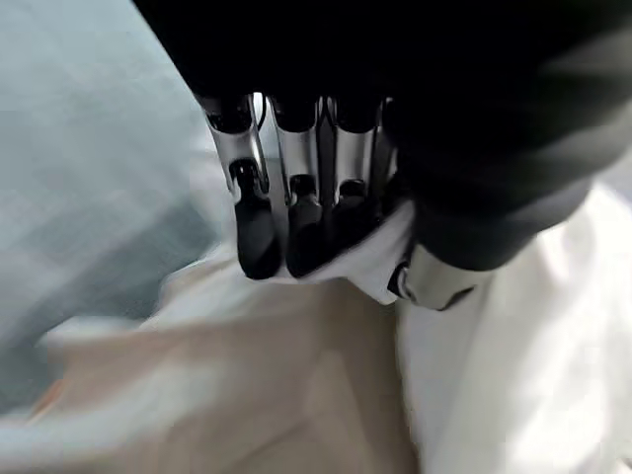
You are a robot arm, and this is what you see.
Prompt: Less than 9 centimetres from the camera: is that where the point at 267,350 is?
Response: no

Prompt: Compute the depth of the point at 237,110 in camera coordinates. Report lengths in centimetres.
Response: around 10.5 centimetres

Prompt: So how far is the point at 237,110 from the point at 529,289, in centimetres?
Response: around 12.8 centimetres

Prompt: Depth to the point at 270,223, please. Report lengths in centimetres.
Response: around 13.0 centimetres

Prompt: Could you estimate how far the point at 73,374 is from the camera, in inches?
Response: around 7.6 inches

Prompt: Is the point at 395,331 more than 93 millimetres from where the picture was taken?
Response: yes

